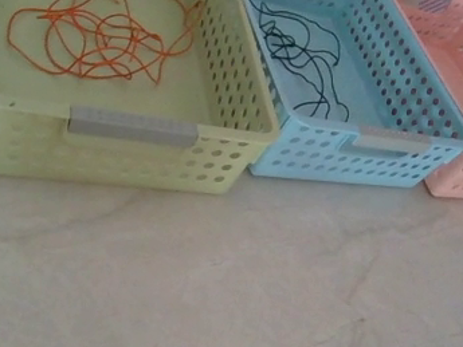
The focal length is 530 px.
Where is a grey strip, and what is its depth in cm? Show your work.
Location: (87, 121)
Endpoints: (70, 118), (198, 137)
Apparent size = sqrt((198 - 70)**2 + (137 - 118)**2) = 129 px
Real size ~ 7.8 cm
Distance from the camera = focal length * real size / apparent size = 530 * 7.8 / 129 = 32.0 cm
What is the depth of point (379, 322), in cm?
42.3
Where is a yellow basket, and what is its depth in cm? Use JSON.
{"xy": [189, 131], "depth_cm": 33.6}
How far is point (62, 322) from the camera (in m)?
0.32
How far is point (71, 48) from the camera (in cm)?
44.8
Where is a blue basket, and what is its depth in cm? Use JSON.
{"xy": [383, 87], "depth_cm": 58.7}
